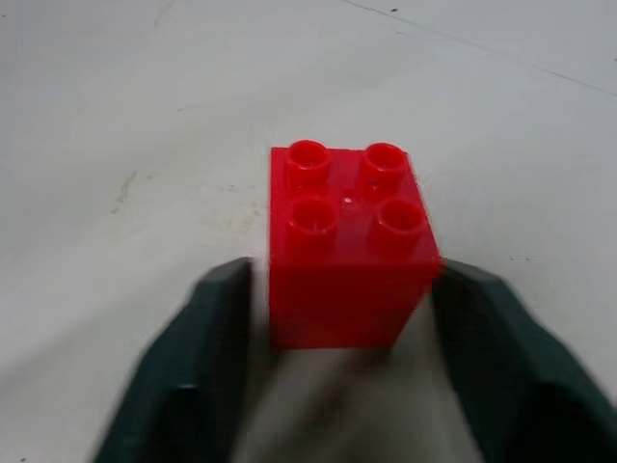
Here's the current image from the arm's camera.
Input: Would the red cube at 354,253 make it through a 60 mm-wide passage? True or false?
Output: true
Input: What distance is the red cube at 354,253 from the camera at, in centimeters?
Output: Roughly 7.2 cm.
